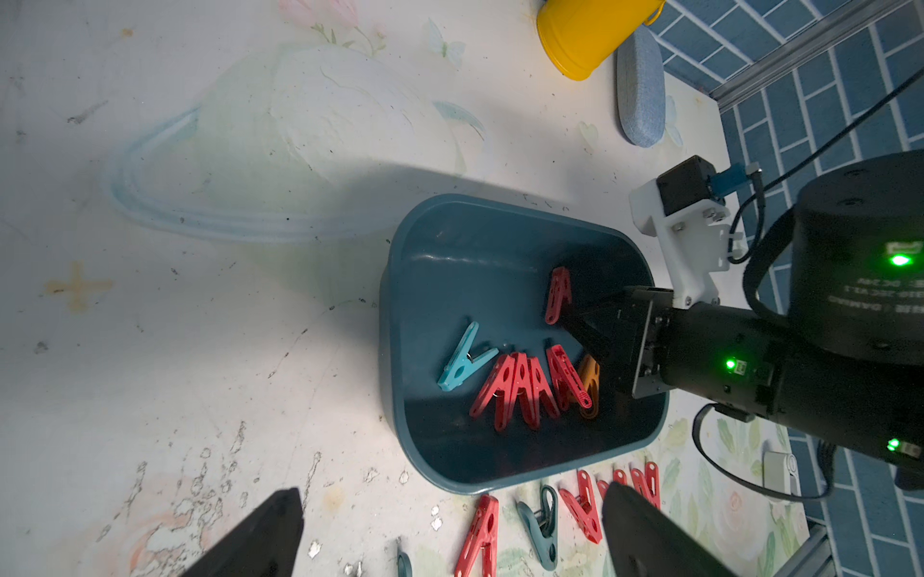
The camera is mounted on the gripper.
<question>If this image is rotated 90 degrees counterclockwise, would the red clothespin at <558, 295> end up below or above the gripper?</question>
<answer>Above.</answer>
<question>If the gripper closed right now aiming at the red clothespin at <558, 295>, on which side of the gripper, from the camera's view, would the red clothespin at <558, 295> be left behind, right or left?</question>
<answer>Right.</answer>
